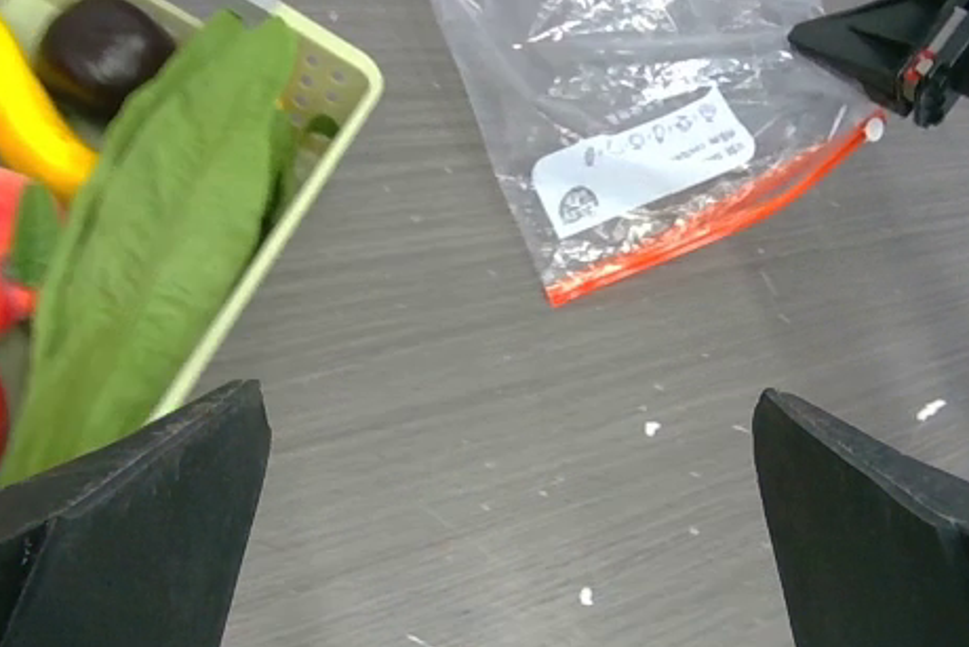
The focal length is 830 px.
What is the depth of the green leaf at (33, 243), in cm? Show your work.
Actual span ≈ 4.0 cm
Endpoints: (23, 285), (46, 189)
Apparent span = √((46 − 23)² + (285 − 189)²) = 99 px
Distance from the camera = focal length × actual span ÷ apparent span = 830 × 4.0 ÷ 99 = 33.5 cm
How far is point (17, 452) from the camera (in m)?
0.318
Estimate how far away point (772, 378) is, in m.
0.539
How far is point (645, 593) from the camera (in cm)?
44.7
